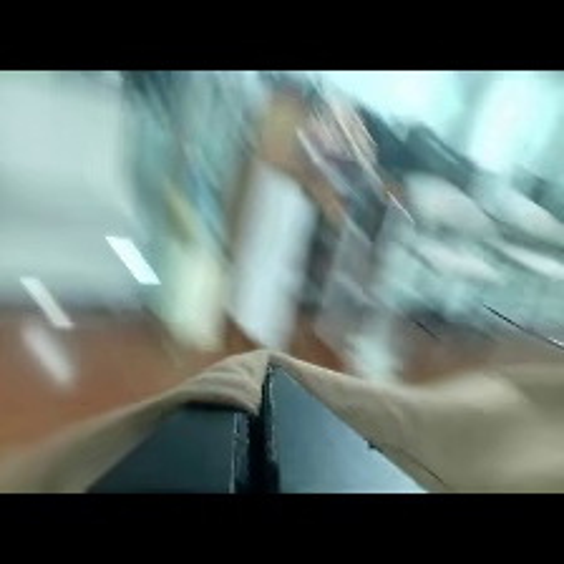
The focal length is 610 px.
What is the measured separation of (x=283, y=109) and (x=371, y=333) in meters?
0.62

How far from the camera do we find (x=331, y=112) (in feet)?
4.68

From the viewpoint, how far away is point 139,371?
125.8 centimetres

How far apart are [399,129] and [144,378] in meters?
0.83

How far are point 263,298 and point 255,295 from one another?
21 millimetres

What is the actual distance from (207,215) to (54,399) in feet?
2.07

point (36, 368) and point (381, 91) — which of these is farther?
point (381, 91)

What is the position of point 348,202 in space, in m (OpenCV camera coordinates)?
(0.212, -0.221, 1.498)

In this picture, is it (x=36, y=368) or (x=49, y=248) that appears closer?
(x=36, y=368)

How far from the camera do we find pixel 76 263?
161.1 cm

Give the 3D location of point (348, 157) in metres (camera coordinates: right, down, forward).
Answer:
(0.207, -0.325, 1.462)

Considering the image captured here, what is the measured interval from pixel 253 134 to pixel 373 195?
331 millimetres

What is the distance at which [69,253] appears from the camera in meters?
1.60

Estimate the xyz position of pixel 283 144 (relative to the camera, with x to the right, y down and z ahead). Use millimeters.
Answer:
(49, -352, 1446)

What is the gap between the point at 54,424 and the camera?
1.03m

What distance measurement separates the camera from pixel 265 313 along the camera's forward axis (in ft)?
5.24

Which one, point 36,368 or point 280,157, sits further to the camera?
point 280,157

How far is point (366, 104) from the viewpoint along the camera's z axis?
143.0 cm

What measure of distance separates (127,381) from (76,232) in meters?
0.56

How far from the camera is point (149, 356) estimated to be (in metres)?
1.32

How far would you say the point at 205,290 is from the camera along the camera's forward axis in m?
1.58
